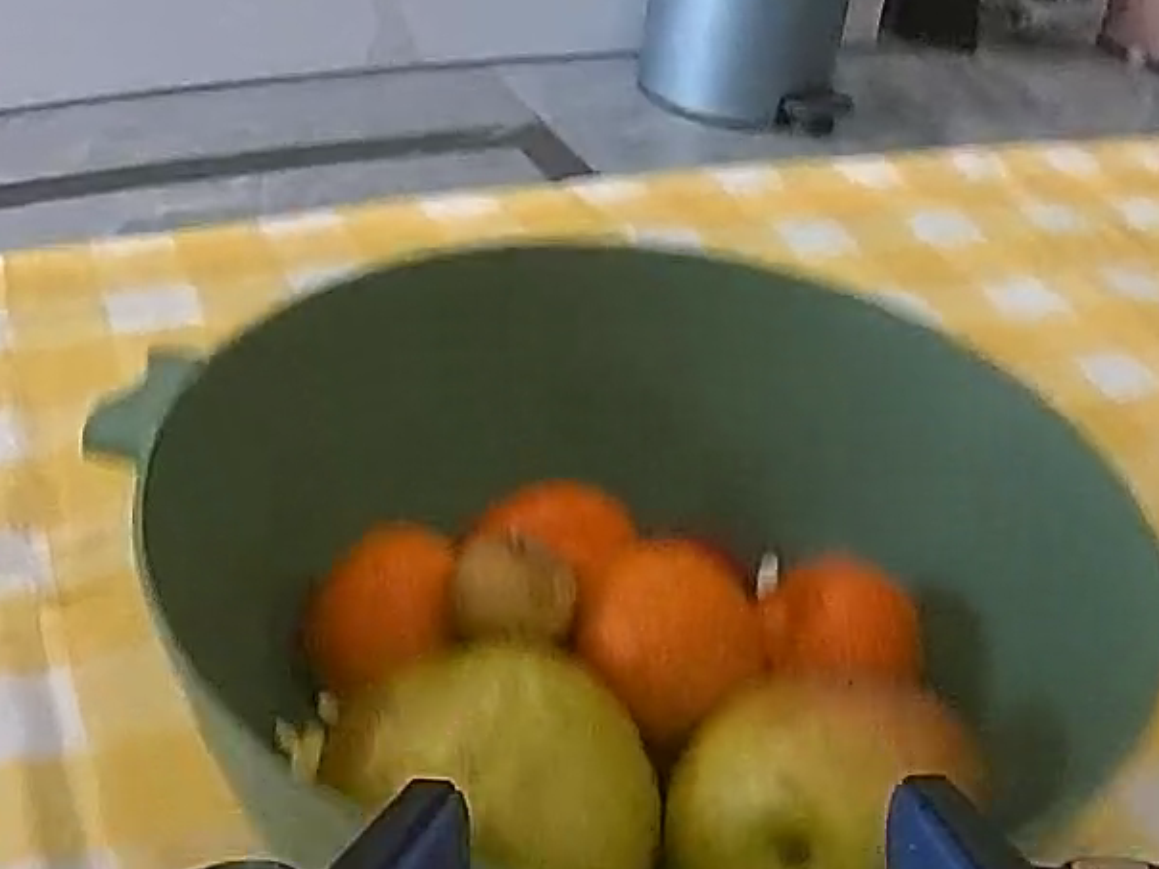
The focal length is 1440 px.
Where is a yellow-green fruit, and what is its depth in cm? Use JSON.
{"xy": [547, 760], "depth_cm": 24.0}
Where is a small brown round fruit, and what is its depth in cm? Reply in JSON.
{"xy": [515, 595], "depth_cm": 27.5}
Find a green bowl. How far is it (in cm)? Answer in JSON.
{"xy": [749, 405], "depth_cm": 35.4}
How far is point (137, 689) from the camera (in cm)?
31.1
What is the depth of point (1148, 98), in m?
2.10
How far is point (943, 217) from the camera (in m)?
0.58
